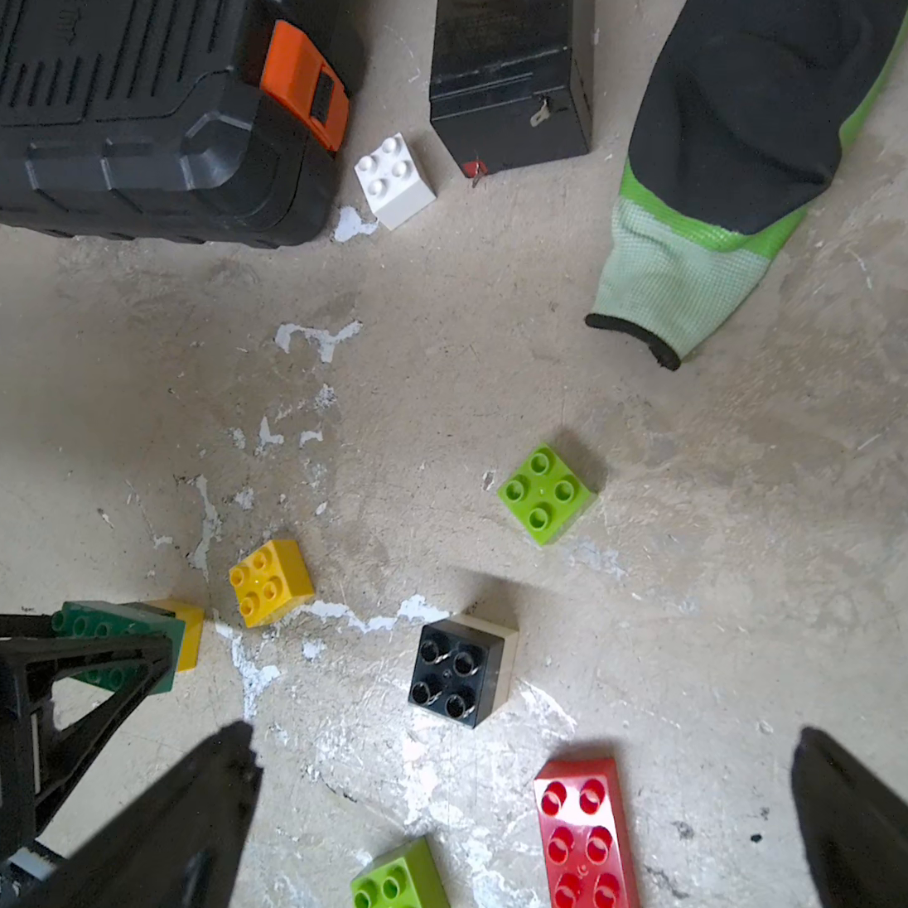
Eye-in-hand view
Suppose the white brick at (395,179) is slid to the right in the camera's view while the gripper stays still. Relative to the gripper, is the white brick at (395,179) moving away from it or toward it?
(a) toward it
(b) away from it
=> a
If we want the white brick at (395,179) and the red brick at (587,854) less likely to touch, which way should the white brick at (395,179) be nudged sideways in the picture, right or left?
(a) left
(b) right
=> a
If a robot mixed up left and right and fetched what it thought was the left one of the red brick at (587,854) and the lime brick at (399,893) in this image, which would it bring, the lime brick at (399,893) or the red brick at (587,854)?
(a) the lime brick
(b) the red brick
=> b
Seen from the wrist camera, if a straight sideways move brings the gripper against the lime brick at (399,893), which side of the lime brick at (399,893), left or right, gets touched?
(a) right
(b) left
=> a
